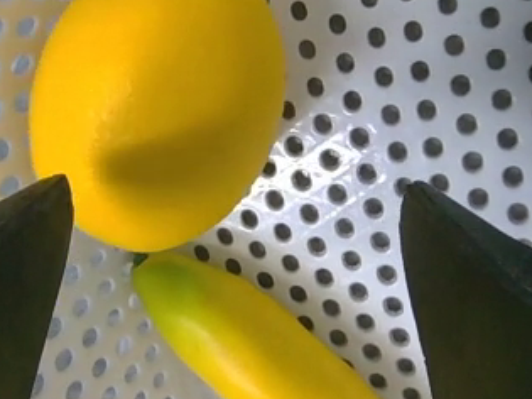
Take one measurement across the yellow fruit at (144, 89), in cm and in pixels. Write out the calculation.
Actual size: about 6.4 cm
Endpoints: (51, 37), (265, 156)
Apparent size = sqrt((265 - 51)^2 + (156 - 37)^2) = 245 px
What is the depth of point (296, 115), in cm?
21.0
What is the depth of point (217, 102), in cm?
16.4
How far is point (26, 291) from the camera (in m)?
0.12
